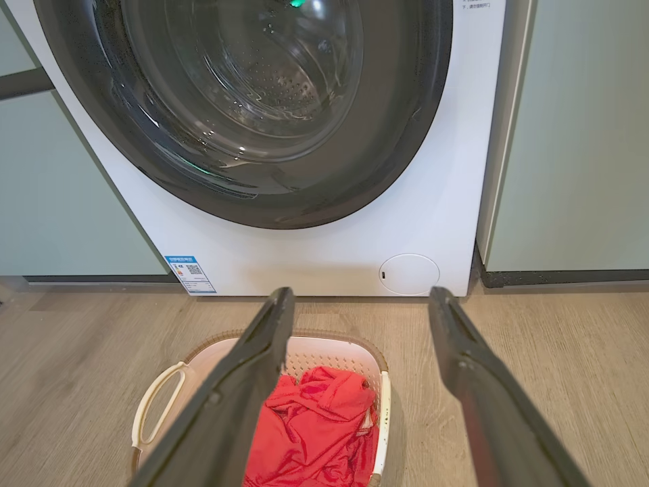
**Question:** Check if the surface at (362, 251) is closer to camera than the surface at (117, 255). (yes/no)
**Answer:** yes

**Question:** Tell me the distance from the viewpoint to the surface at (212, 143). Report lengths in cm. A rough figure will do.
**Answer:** 53 centimetres

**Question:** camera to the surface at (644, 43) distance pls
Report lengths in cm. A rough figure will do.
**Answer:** 34 centimetres

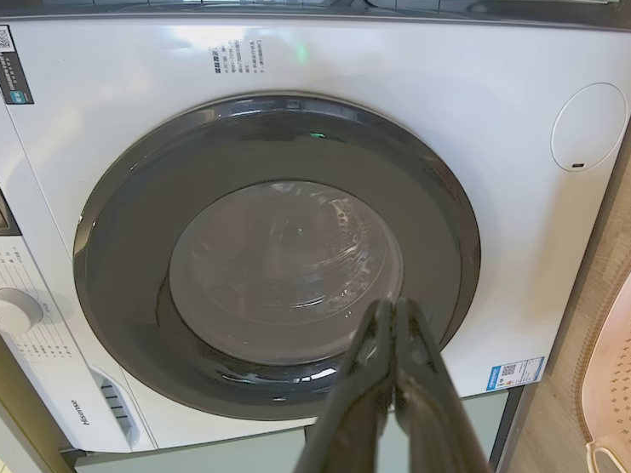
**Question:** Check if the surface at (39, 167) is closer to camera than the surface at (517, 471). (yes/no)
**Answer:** yes

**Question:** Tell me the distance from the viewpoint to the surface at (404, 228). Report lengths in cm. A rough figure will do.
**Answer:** 52 centimetres

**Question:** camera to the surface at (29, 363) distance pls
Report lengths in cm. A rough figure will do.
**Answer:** 61 centimetres

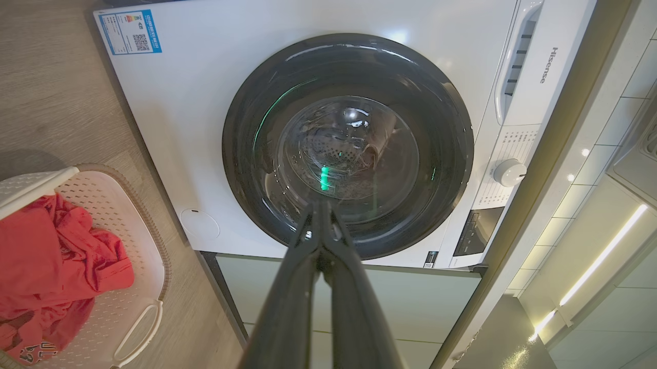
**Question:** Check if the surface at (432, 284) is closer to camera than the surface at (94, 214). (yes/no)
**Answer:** no

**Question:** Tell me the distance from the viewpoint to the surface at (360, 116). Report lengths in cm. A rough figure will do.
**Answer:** 47 centimetres

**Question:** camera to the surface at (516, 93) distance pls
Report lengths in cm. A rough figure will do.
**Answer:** 40 centimetres

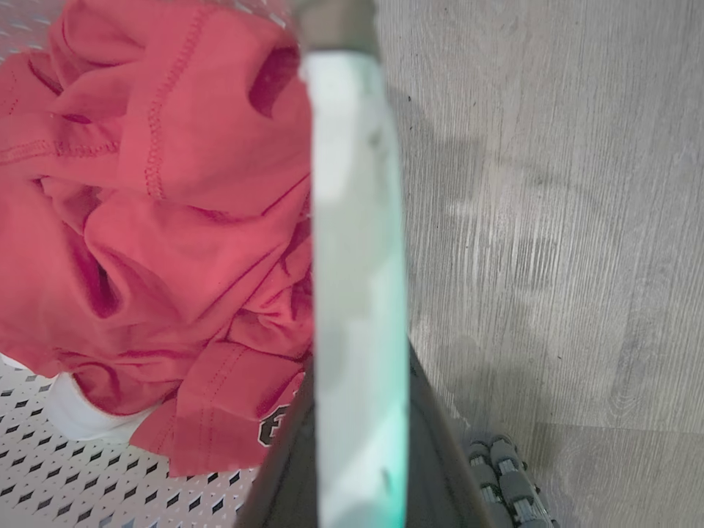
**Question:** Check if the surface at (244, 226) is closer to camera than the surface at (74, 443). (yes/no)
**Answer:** yes

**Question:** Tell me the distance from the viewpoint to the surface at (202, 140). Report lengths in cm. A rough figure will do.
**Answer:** 11 centimetres

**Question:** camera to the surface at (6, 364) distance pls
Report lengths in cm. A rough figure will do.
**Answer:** 20 centimetres

